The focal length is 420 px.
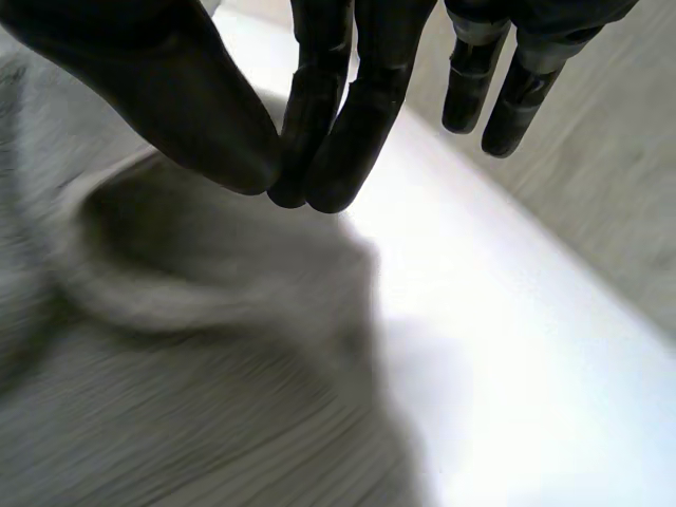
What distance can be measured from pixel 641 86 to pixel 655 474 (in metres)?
0.461

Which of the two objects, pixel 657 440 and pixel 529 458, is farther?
pixel 657 440

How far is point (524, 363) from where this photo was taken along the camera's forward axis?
13.55 inches

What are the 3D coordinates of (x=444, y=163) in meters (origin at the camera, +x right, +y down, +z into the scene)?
(0.172, -0.136, 0.653)

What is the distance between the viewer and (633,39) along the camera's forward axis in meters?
0.530

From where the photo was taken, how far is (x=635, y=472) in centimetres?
30.5

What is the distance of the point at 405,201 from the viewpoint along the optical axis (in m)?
0.475

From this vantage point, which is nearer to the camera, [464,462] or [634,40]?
[464,462]

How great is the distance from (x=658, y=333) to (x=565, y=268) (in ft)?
0.446

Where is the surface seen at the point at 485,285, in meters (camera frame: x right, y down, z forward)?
(0.149, 0.035, 0.411)

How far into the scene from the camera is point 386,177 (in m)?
0.500

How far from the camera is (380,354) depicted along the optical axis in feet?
0.902

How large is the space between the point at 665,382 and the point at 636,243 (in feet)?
0.619

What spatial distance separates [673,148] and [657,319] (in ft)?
0.706

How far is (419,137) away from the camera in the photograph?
700 millimetres

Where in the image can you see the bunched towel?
(160,358)

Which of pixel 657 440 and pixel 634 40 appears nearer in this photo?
pixel 657 440

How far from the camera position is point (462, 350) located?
0.320 m
